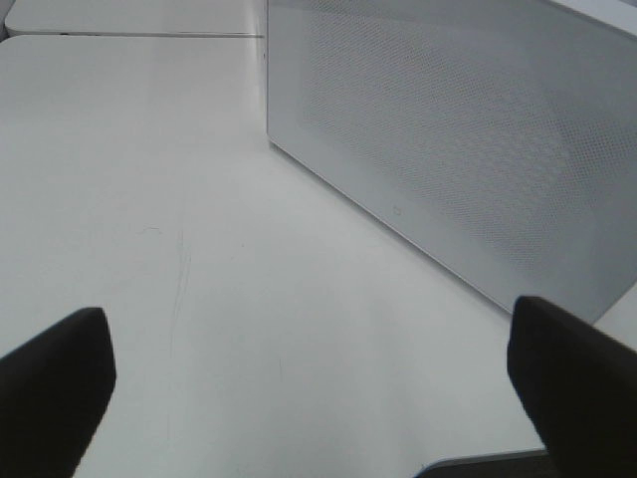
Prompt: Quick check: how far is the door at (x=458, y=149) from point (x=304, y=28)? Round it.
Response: 17cm

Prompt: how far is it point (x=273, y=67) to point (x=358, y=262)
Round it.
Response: 21cm

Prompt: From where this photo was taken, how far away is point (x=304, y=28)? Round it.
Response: 42cm

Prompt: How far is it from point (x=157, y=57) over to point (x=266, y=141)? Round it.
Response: 23cm

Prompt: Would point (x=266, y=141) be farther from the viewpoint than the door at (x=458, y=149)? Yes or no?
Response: Yes

